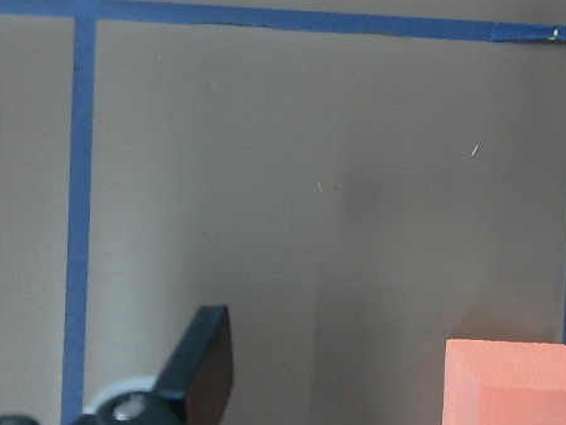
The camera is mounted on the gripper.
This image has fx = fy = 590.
How far does the hand have to reach forward to get level with the orange block at (x=522, y=423) (cm)? Leave out the unit.
Answer:
5.4
With depth held fixed, what translation aligns the gripper with the orange block at (x=522, y=423) (cm)?
Answer:
right by 4.9, down by 6.7
